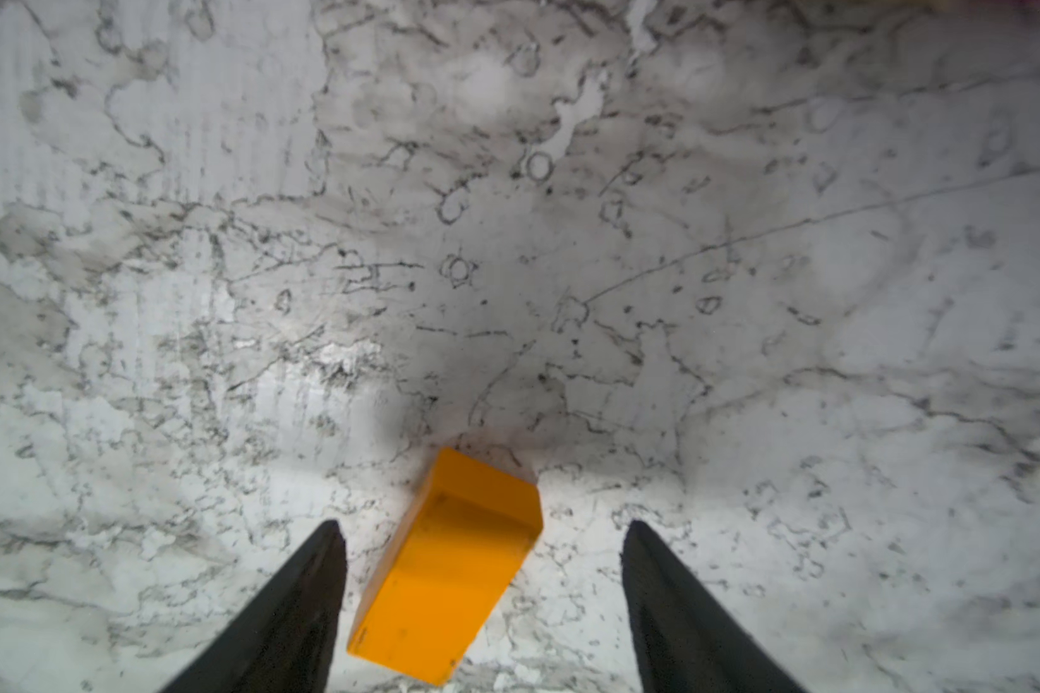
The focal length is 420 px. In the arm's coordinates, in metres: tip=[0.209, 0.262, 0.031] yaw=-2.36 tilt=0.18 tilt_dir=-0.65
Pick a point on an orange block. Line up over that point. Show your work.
Orange block: at (445, 565)
Going straight down, the gripper lands at: (482, 533)
Error right in the picture ~ -0.008 m
Error up in the picture ~ -0.009 m
Picture right, in the arm's axes = (cos(yaw), sin(yaw)) = (cos(-2.36), sin(-2.36)) = (-0.710, -0.704)
Picture up, in the arm's axes = (-sin(yaw), cos(yaw)) = (0.704, -0.710)
Move = error right * picture right + error up * picture up = -0.008 * (-0.710, -0.704) + (-0.009) * (0.704, -0.710) = (-0.001, 0.012) m
Goal = tip + move = (0.209, 0.262) + (-0.001, 0.012) = (0.208, 0.274) m
Distance to move = sqrt((-0.001)**2 + 0.012**2) = 0.012 m
Lined up before moving (within 0.02 m)? 0.012 < 0.02, so yes
